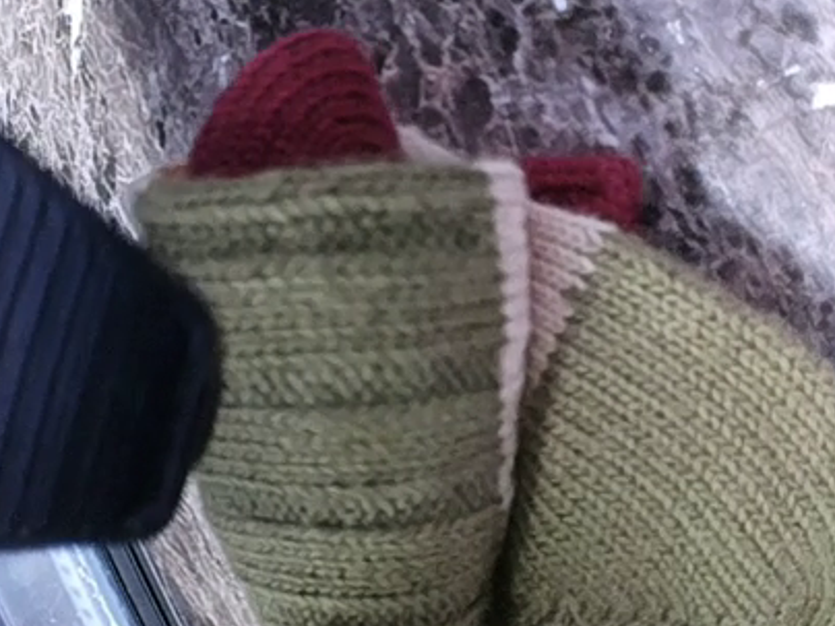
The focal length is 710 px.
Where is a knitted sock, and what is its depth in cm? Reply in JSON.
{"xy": [366, 288], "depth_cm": 5.5}
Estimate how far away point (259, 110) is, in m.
0.067
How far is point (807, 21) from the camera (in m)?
0.049
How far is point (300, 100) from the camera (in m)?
0.067
